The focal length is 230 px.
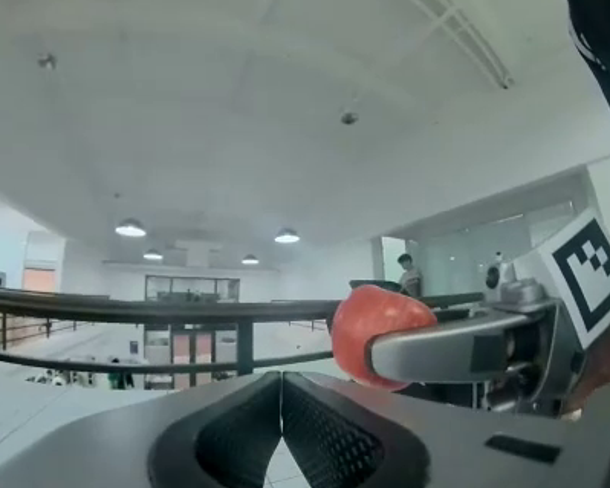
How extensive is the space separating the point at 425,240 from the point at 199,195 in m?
5.397

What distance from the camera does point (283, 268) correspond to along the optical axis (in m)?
6.692

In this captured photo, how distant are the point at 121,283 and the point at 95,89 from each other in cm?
494.5

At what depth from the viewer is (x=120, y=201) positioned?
4.274 metres

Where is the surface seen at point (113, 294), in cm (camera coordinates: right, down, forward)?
(-501.9, 129.8, 482.6)

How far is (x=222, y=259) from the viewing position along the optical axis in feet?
19.574

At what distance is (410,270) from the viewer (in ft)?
12.781

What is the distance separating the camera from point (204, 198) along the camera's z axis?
4.826 metres

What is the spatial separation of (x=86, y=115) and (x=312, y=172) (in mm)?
3899

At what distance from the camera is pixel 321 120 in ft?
10.561

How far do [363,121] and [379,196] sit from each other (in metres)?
1.403

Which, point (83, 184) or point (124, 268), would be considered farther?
point (124, 268)

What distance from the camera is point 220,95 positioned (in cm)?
260.6

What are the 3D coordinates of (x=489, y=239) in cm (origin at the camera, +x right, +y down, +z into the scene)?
(382.3, -13.5, 418.8)

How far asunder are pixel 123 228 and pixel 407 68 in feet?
15.566

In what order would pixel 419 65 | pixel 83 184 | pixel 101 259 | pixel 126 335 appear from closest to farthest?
pixel 419 65
pixel 83 184
pixel 101 259
pixel 126 335

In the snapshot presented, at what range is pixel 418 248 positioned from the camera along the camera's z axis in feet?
18.042

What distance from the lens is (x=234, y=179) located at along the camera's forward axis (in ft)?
14.366

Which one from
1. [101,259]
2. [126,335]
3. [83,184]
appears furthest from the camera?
[126,335]

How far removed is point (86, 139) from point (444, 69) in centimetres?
515.7

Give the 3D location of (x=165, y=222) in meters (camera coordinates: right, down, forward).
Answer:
(-3.765, -0.625, 5.625)

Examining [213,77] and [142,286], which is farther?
[142,286]

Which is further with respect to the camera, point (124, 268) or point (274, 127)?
point (124, 268)
